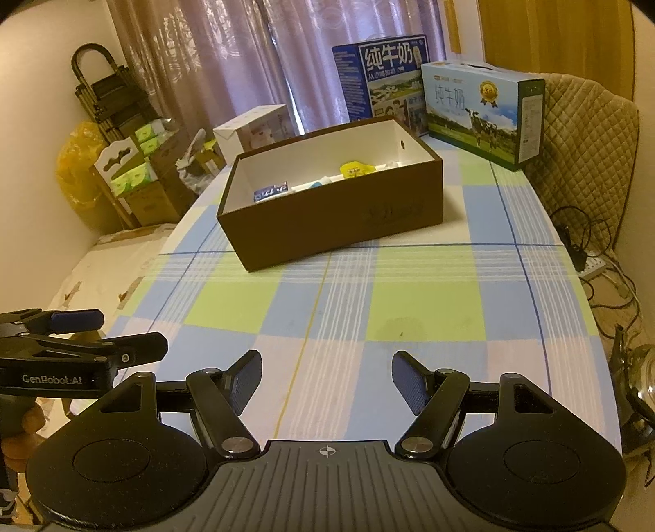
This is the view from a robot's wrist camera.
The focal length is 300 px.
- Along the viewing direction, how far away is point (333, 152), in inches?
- 23.7 inches
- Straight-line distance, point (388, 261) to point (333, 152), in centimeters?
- 29.9 centimeters
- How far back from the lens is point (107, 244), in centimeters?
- 136.6 centimeters
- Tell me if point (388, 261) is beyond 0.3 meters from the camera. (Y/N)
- Y
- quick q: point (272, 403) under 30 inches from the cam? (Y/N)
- Y
